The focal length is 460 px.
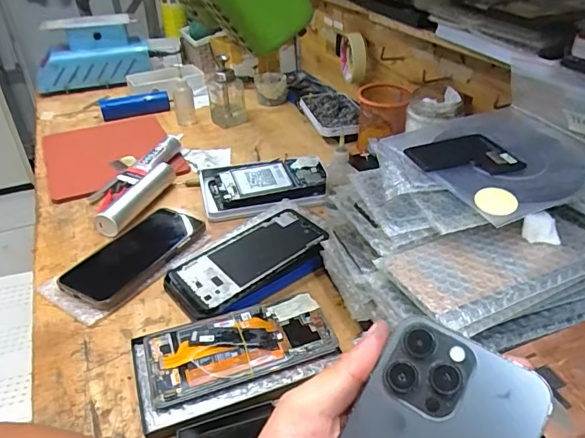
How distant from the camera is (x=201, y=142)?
0.812m

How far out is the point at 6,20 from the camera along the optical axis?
2.095m

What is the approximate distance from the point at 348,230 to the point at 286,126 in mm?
428

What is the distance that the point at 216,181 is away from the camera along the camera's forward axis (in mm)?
648

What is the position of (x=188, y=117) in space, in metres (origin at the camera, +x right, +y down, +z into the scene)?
(-0.203, -0.198, 0.895)

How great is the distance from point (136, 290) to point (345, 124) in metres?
0.448

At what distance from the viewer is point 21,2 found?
1.984 meters

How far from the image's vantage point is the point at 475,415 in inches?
8.44

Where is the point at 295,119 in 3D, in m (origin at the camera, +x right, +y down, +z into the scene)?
(0.006, -0.184, 0.854)

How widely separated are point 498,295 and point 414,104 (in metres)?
0.365

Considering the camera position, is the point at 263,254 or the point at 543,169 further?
the point at 263,254

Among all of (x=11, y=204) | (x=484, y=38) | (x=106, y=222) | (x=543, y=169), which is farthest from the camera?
(x=11, y=204)

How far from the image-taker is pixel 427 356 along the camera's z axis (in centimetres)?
22.9

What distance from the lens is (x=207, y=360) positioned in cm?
39.3

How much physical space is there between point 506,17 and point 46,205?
0.592m

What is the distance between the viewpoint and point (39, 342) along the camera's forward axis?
0.437 metres

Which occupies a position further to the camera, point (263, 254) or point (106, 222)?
point (106, 222)

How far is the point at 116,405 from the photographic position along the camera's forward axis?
0.382 meters

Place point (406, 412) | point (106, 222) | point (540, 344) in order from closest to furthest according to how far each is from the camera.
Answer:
1. point (406, 412)
2. point (540, 344)
3. point (106, 222)

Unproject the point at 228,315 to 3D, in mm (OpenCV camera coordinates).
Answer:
(-60, 91, 434)

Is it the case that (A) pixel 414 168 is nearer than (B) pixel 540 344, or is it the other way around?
(B) pixel 540 344

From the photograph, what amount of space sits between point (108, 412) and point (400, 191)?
300 mm

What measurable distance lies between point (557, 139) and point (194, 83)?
29.08 inches
